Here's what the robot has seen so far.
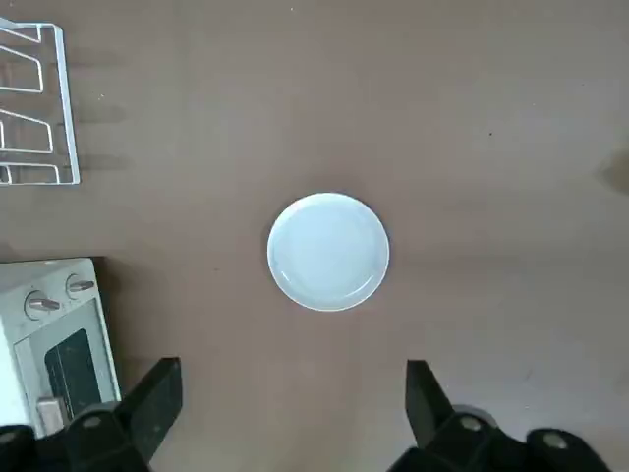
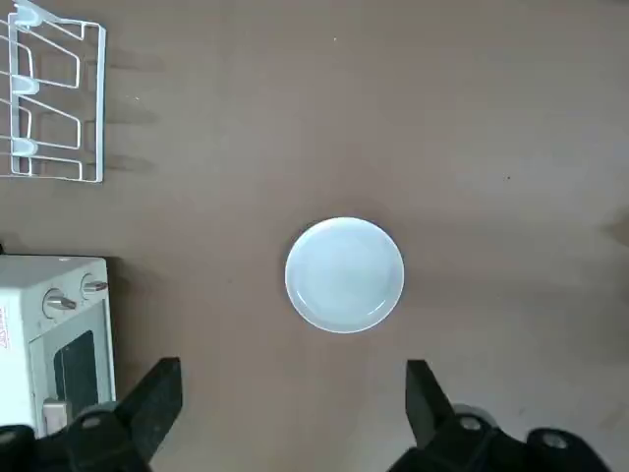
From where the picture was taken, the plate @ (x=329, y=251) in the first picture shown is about 58.9 centimetres away.
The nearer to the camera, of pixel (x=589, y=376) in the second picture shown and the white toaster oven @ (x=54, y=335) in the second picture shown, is the white toaster oven @ (x=54, y=335) in the second picture shown.
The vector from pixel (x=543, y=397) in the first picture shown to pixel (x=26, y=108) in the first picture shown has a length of 94.5 centimetres.
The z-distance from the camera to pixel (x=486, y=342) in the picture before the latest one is 61.8 centimetres.
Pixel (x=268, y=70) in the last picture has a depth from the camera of 56.4 centimetres.
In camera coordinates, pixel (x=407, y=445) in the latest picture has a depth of 65.9 centimetres.
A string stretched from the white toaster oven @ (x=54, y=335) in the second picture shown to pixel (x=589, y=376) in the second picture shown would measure 81.1 centimetres.
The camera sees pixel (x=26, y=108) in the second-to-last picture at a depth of 57.5 centimetres.
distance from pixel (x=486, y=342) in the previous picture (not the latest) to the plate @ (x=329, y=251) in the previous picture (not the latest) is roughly 29.8 centimetres
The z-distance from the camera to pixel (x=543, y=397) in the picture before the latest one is 63.3 centimetres.
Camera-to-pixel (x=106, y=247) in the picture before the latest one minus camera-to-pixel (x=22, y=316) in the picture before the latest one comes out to 16.3 centimetres.
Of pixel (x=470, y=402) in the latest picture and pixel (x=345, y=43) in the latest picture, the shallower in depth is pixel (x=345, y=43) in the latest picture.
